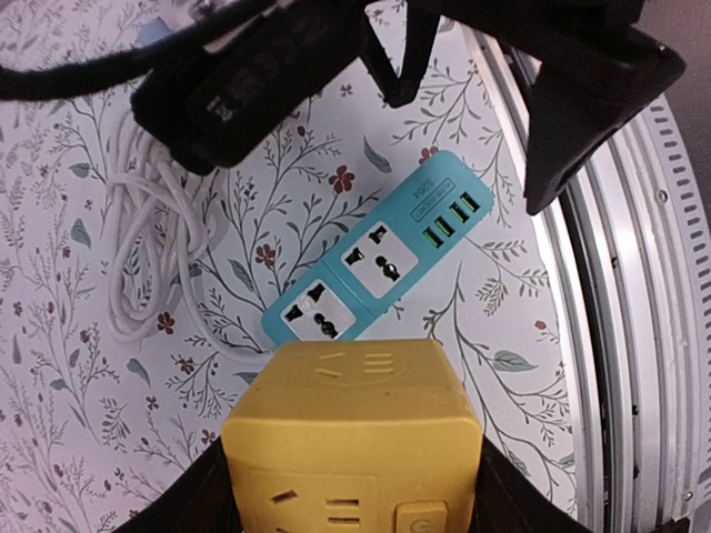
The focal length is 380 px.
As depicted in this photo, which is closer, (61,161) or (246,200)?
(246,200)

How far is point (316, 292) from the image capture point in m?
0.222

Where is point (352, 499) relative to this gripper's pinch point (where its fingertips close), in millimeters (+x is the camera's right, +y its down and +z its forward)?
(0, 2, -17)

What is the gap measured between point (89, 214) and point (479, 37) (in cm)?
35.8

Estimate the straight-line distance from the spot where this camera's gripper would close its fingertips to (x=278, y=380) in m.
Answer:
0.029

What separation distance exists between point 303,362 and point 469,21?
104 millimetres

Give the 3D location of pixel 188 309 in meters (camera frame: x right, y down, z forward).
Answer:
(-0.121, 0.036, 0.260)

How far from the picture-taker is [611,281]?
0.759 ft

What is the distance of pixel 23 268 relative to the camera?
28.1 cm

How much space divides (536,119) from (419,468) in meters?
0.089

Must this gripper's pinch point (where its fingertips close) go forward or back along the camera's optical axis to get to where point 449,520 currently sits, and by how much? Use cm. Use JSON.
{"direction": "back", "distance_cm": 1.8}

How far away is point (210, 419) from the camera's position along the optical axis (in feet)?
0.832

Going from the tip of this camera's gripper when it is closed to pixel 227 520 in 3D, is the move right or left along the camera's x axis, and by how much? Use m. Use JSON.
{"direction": "left", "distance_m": 0.032}

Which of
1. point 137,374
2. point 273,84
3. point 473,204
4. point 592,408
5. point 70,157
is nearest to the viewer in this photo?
point 273,84

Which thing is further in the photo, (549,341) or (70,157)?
(70,157)

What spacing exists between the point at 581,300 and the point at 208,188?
292 millimetres

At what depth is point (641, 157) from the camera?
0.232m

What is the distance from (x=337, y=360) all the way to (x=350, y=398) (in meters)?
0.026

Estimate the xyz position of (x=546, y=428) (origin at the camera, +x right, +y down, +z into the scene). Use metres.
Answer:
(0.139, 0.120, 0.230)

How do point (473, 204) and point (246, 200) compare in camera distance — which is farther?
point (246, 200)

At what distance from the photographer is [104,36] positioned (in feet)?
0.948

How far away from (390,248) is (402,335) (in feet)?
0.207

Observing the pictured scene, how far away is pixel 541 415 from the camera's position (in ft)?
0.759

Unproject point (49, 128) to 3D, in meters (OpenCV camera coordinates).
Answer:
(-0.313, -0.137, 0.288)

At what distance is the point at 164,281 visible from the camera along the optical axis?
0.263 metres

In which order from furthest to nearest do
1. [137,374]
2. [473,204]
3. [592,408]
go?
[137,374], [592,408], [473,204]

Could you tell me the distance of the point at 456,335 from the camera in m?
0.241
